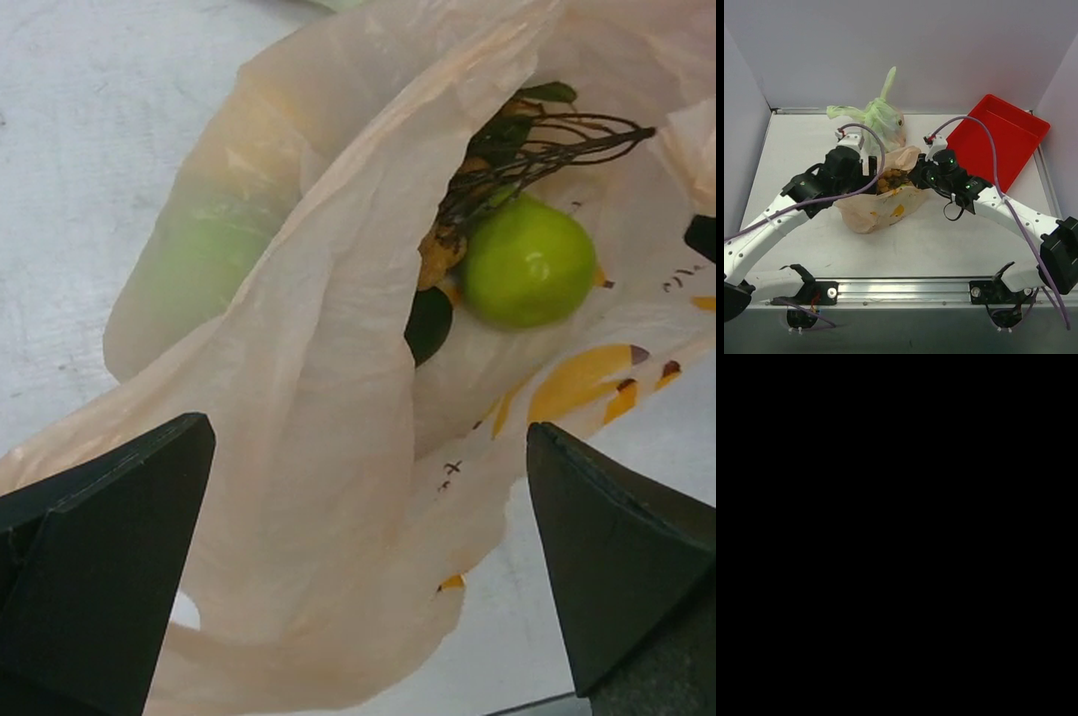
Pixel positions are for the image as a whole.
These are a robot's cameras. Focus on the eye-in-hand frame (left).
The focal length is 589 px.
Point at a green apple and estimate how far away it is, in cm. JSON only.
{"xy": [527, 264], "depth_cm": 29.8}
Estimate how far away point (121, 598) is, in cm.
10.3
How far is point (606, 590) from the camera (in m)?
0.095
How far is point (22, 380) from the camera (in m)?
0.340
